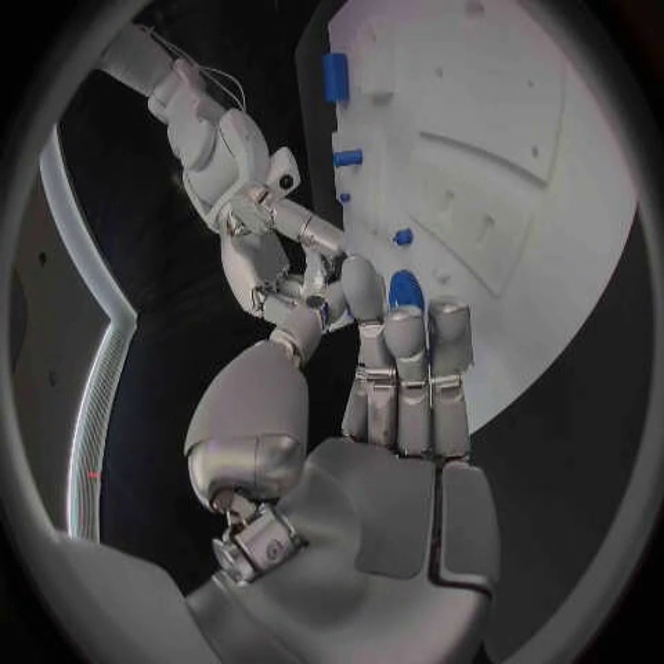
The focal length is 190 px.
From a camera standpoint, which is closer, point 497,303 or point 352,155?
point 497,303

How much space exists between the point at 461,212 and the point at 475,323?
7.0 cm

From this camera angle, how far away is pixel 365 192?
0.224 metres

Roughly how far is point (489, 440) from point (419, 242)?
17.1 cm

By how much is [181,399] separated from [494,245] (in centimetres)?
121.5

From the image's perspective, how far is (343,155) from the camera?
188 millimetres

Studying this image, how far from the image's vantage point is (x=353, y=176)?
0.237 metres

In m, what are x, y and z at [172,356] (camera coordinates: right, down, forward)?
(-1.071, 0.128, 0.954)

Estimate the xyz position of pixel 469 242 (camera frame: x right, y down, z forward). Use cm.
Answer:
(9.4, -5.0, 10.5)

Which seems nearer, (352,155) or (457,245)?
(457,245)

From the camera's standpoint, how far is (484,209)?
0.085 metres

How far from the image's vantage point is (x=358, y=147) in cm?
19.6

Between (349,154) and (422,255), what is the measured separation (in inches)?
5.22

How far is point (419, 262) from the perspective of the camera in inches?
6.99

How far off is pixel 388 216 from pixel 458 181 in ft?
0.367

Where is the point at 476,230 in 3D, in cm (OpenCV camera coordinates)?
(9.4, -5.4, 9.7)

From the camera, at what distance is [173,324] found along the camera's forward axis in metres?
1.108

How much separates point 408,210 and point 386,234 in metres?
0.060

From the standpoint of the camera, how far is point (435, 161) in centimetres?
11.1

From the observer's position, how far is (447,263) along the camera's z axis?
0.139 metres
